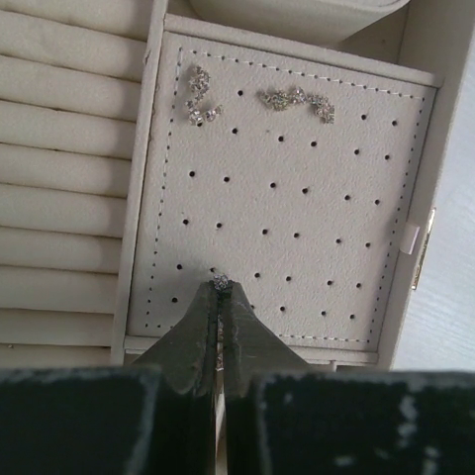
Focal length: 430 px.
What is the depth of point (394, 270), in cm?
16.1
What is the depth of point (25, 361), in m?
0.148
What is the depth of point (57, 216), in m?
0.142
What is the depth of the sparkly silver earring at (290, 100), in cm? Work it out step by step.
Actual size ≈ 2.6 cm
Edge pixels: (260, 92), (333, 111)
Apparent size = √((333 − 260)² + (111 − 92)²) = 75 px
Distance = focal length × actual size / apparent size = 430 × 2.6 / 75 = 14.9 cm
